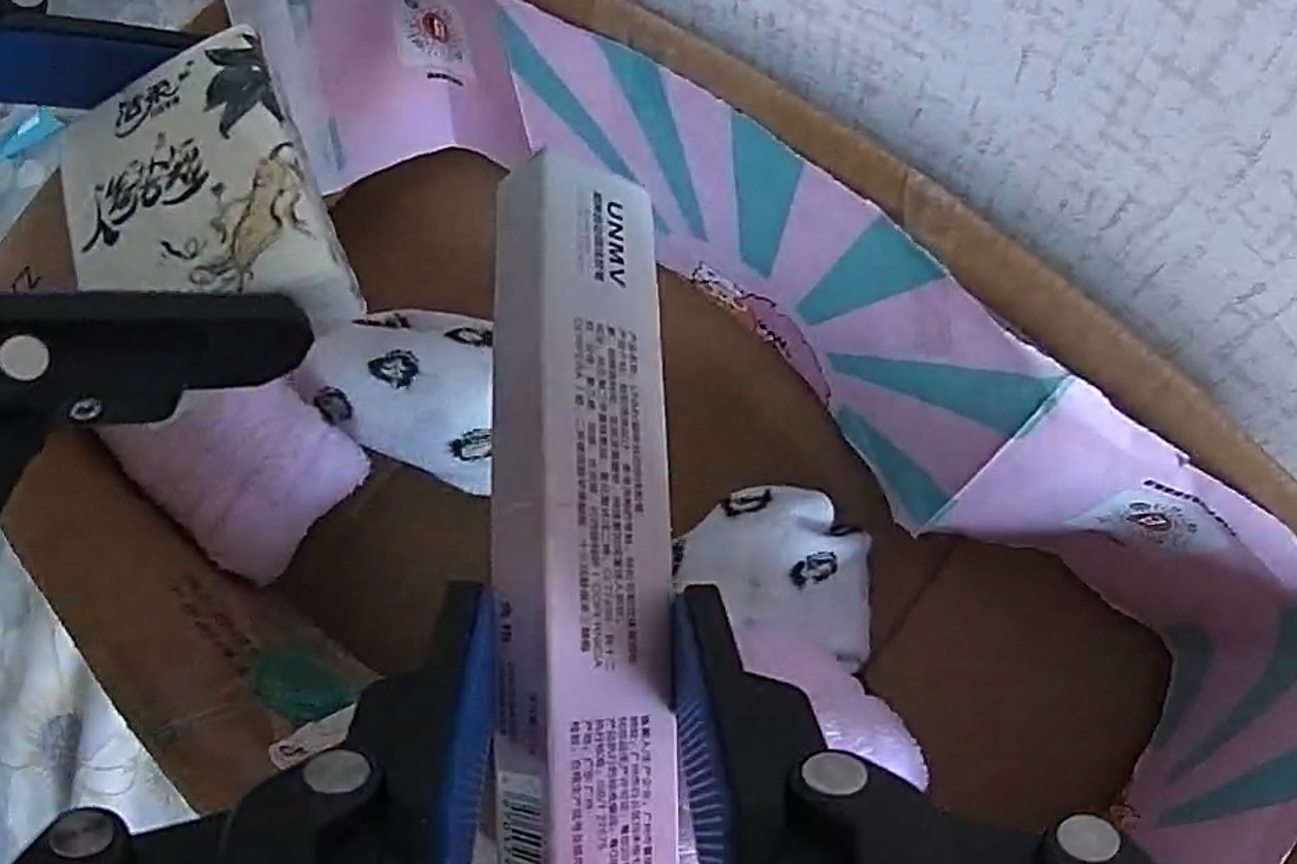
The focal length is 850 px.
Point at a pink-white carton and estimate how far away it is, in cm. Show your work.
Position in the image: (582, 481)
Endpoints: (498, 595), (669, 592)
Apparent size = sqrt((669 - 498)^2 + (595 - 592)^2) = 171 px
Physical size ≈ 2.5 cm
Depth = focal length * physical size / apparent size = 850 * 2.5 / 171 = 12.4 cm
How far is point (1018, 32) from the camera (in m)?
0.114
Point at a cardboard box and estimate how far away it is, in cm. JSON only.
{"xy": [1029, 694], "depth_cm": 18.9}
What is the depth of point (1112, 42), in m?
0.101
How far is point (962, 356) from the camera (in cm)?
15.1
